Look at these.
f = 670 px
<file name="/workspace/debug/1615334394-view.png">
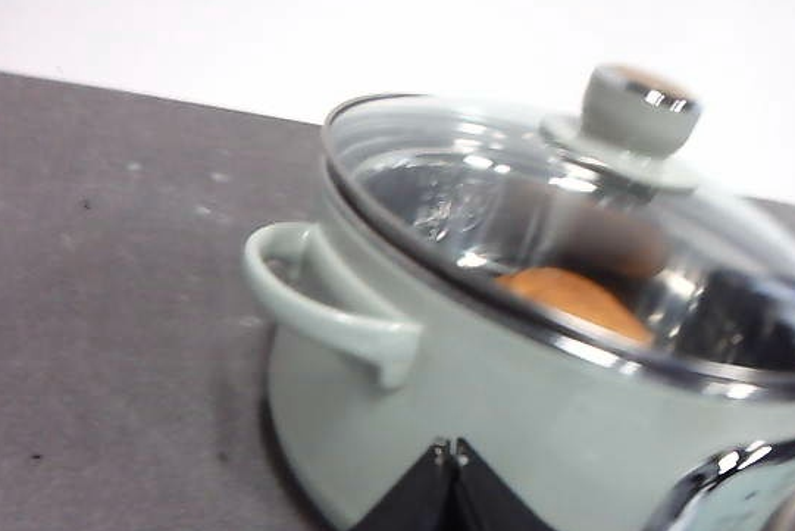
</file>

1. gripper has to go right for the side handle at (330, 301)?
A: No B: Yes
A
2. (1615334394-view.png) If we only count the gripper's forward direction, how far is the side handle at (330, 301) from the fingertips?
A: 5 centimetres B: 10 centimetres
B
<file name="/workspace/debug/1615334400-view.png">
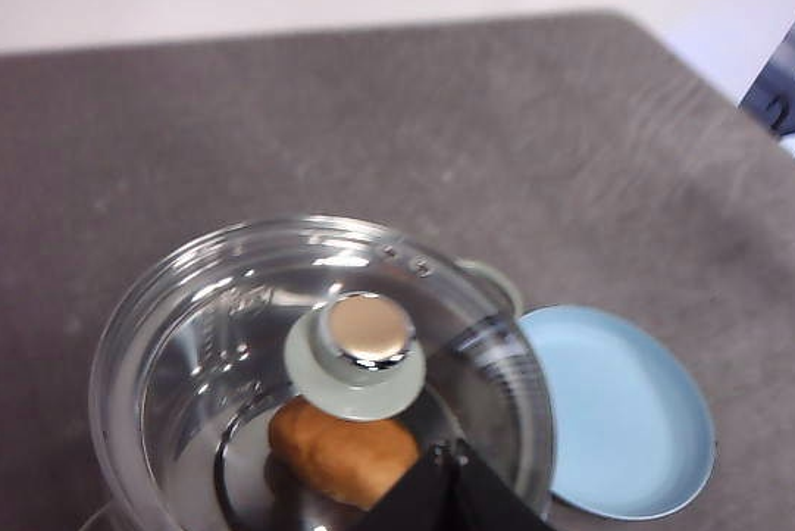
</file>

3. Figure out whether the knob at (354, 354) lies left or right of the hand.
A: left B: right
A
